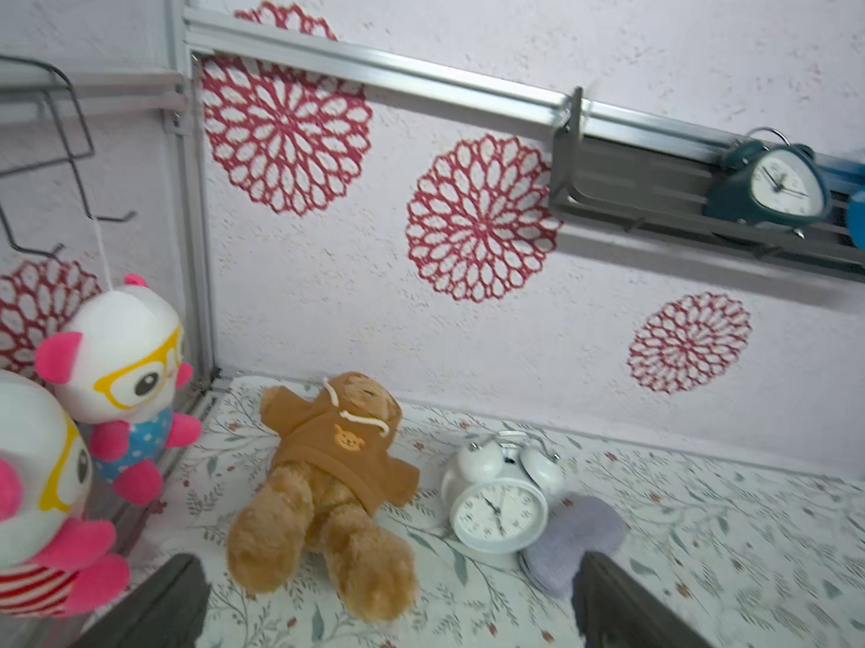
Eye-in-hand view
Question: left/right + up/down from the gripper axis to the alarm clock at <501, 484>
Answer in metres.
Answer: right 0.105m; down 0.206m

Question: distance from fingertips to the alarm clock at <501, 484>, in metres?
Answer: 0.331m

